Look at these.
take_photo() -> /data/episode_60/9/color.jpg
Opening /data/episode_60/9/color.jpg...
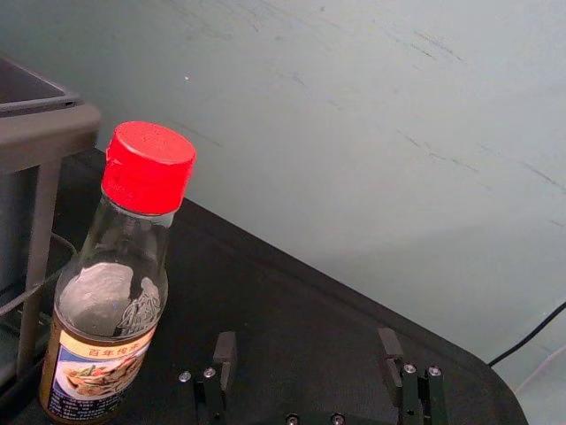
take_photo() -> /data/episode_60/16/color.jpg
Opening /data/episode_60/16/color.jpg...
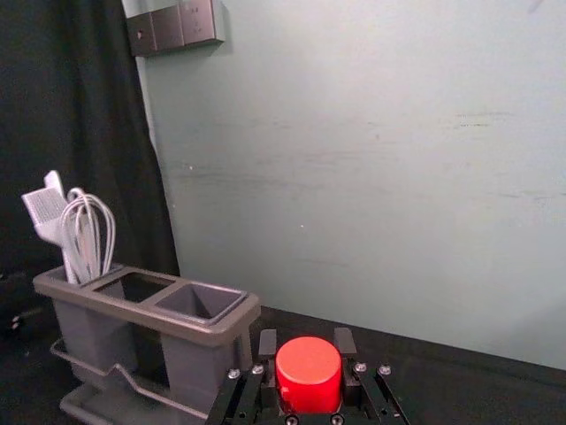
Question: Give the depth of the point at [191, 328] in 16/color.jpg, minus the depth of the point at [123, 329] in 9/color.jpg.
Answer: 9.6 centimetres

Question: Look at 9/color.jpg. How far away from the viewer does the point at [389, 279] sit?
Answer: around 73.1 centimetres

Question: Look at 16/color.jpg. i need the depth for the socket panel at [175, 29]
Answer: around 78.0 centimetres

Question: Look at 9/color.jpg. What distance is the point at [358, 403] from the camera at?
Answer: around 28.6 centimetres

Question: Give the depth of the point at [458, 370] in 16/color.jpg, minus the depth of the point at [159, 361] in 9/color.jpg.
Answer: 16.5 centimetres

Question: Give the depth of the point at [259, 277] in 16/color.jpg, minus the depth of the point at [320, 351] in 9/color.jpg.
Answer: 63.8 centimetres

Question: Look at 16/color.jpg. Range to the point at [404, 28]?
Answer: around 62.4 centimetres

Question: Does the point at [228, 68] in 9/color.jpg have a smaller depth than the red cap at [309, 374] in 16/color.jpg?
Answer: no

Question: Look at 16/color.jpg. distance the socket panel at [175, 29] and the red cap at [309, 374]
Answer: around 84.5 centimetres

